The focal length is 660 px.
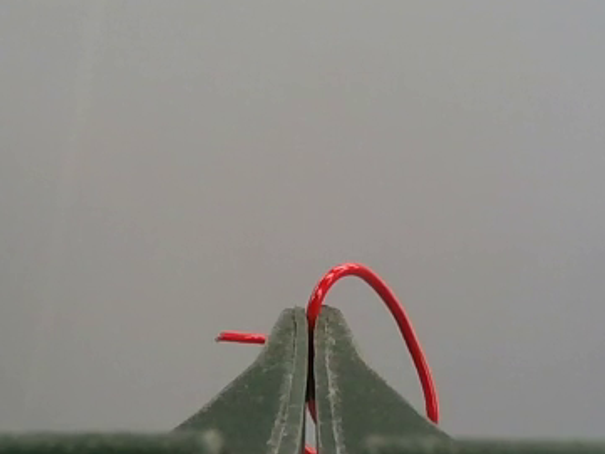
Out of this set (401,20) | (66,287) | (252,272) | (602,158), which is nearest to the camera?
(602,158)

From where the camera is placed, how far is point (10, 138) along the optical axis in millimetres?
625

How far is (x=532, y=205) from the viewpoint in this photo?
514mm

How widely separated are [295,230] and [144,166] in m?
0.149

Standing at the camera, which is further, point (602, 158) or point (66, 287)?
point (66, 287)

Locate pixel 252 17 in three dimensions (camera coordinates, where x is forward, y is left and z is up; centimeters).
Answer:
(56.3, 4.2, 17.7)

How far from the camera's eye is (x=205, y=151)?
0.577 metres

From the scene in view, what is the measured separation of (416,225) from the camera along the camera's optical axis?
0.536m

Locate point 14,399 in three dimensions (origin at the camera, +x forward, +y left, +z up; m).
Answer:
(0.639, 0.279, -0.167)

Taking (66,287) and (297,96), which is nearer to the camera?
(297,96)

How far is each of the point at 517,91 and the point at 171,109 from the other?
0.956 ft

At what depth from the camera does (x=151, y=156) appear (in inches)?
23.20

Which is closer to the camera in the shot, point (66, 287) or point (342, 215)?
point (342, 215)

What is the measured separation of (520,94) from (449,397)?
0.821ft

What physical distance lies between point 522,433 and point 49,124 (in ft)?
1.624

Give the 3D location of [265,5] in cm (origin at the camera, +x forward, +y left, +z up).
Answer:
(56.0, 3.1, 18.6)

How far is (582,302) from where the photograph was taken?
0.508m

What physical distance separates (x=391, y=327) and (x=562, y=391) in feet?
0.472

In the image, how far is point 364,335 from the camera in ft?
1.813

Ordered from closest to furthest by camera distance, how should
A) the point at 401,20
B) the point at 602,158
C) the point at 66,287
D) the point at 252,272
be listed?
the point at 602,158 → the point at 401,20 → the point at 252,272 → the point at 66,287

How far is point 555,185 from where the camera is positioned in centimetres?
50.9

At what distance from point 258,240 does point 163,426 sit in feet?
0.636

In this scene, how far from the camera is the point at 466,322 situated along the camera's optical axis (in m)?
0.529
